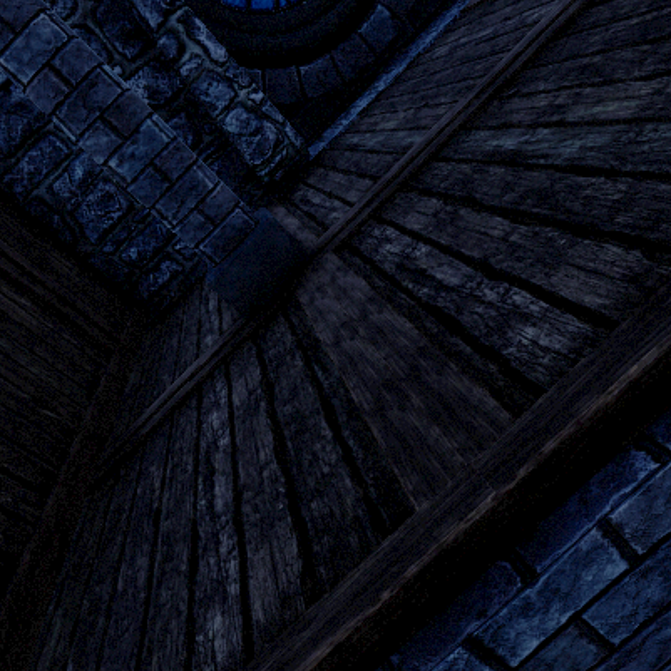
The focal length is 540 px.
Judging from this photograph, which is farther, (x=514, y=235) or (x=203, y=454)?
(x=203, y=454)

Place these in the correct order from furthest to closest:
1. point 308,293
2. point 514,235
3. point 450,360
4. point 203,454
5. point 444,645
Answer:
1. point 308,293
2. point 203,454
3. point 514,235
4. point 450,360
5. point 444,645

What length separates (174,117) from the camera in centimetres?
535

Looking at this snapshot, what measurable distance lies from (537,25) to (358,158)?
1.58 m

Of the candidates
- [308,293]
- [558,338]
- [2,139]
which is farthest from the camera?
[2,139]

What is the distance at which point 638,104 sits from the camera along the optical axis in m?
1.82

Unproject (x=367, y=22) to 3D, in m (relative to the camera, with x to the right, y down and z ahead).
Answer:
(0.38, -3.55, 6.22)

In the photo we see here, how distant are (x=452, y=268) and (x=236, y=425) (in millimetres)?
1159

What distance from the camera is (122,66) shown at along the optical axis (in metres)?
5.13

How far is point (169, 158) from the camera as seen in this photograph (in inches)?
115

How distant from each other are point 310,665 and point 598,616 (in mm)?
644

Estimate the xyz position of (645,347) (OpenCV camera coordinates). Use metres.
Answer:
(0.63, 0.03, 1.06)

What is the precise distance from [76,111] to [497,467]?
2.70 m

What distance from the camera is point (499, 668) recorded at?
113 centimetres

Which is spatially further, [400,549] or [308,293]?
[308,293]

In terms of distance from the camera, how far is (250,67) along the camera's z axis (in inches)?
250

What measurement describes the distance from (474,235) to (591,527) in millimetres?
1234

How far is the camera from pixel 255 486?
1.89 m

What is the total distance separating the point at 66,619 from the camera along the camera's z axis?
2246 mm

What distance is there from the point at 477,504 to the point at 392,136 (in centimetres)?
344

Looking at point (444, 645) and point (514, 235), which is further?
point (514, 235)

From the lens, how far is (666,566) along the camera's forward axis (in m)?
1.14

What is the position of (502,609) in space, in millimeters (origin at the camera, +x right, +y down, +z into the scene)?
(348, 568, 1074)
